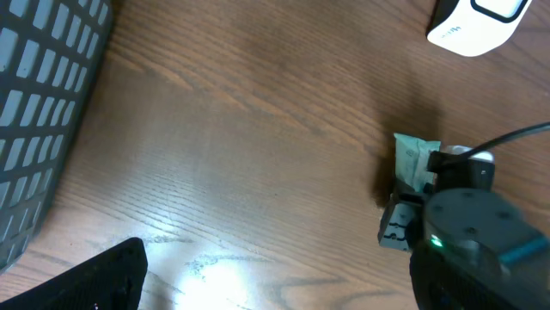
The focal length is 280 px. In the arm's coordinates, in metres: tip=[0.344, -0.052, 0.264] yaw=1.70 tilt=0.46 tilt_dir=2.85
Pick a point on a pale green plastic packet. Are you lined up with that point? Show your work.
Pale green plastic packet: pixel (413, 149)
Where the gripper would land: (234, 172)
Offset right in the picture ~ 0.233 m
Offset up in the picture ~ 0.032 m
Picture right, in the arm's axes = (cos(yaw), sin(yaw)) = (cos(1.70), sin(1.70)) = (-0.129, 0.992)
Picture up, in the arm's axes = (-sin(yaw), cos(yaw)) = (-0.992, -0.129)
Move = offset right * picture right + offset up * picture up = 0.233 * (-0.129, 0.992) + 0.032 * (-0.992, -0.129) = (-0.062, 0.227) m
Target = tip + move = (0.344, -0.052) + (-0.062, 0.227) = (0.282, 0.175) m
Distance to move = sqrt((-0.062)**2 + 0.227**2) = 0.235 m
Lined up (within 0.02 m)? 0.235 >= 0.02, so no
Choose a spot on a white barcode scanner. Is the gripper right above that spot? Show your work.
White barcode scanner: pixel (474, 24)
Where the gripper would land: (234, 172)
Offset right in the picture ~ 0.298 m
Offset up in the picture ~ 0.192 m
Picture right, in the arm's axes = (cos(yaw), sin(yaw)) = (cos(1.70), sin(1.70)) = (-0.129, 0.992)
Picture up, in the arm's axes = (-sin(yaw), cos(yaw)) = (-0.992, -0.129)
Move = offset right * picture right + offset up * picture up = 0.298 * (-0.129, 0.992) + 0.192 * (-0.992, -0.129) = (-0.229, 0.271) m
Target = tip + move = (0.344, -0.052) + (-0.229, 0.271) = (0.115, 0.219) m
Distance to move = sqrt((-0.229)**2 + 0.271**2) = 0.355 m
Lined up (within 0.02 m)? 0.355 >= 0.02, so no
